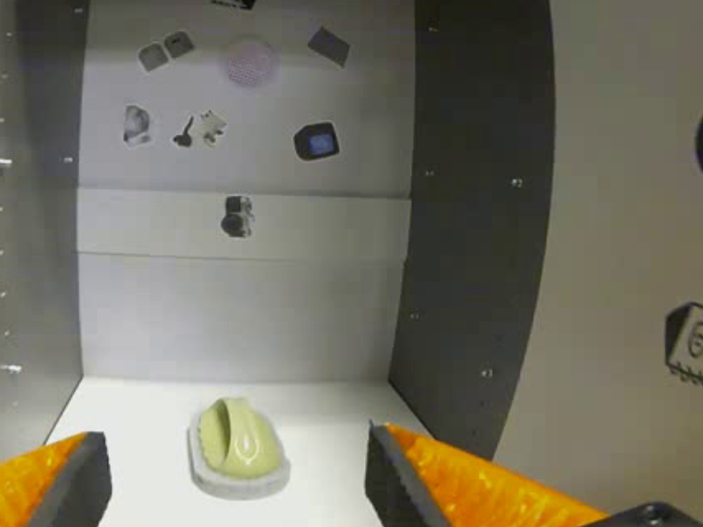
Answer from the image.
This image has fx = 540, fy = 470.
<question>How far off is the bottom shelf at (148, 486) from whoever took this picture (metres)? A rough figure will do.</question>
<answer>~0.36 m.</answer>
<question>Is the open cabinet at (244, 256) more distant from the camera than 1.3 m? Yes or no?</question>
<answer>No.</answer>
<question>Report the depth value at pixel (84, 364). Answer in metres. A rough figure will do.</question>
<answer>~0.54 m.</answer>
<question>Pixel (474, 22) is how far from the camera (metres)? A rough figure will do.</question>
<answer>~0.41 m.</answer>
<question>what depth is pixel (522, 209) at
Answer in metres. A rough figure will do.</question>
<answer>~0.37 m.</answer>
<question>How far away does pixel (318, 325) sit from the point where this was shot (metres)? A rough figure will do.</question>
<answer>~0.60 m.</answer>
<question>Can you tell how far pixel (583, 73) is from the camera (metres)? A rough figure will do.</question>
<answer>~0.28 m.</answer>
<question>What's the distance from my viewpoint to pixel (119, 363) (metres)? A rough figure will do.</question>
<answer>~0.55 m.</answer>
